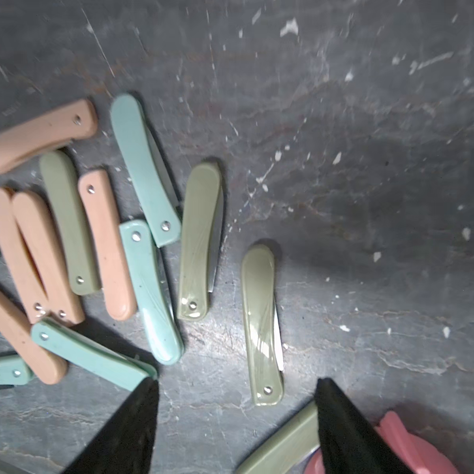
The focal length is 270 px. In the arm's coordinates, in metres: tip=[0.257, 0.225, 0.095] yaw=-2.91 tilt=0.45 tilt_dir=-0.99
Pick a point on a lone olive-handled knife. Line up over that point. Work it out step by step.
Lone olive-handled knife: at (259, 325)
Spot straight below the gripper: (263, 311)
Offset right in the image: about -0.002 m
Offset up in the image: about -0.010 m
Image right, in the arm's axes = (cos(yaw), sin(yaw)) = (cos(-2.91), sin(-2.91)) = (-0.973, -0.230)
Image up, in the arm's axes = (-sin(yaw), cos(yaw)) = (0.230, -0.973)
Move = offset right * image right + offset up * image up = -0.002 * (-0.973, -0.230) + (-0.010) * (0.230, -0.973) = (0.000, 0.010) m
New position = tip + move = (0.257, 0.225) + (0.000, 0.010) = (0.257, 0.235) m
Length of the move = sqrt(0.000^2 + 0.010^2) = 0.010 m
Lined up to begin with (within 0.02 m)? 0.010 < 0.02, so yes
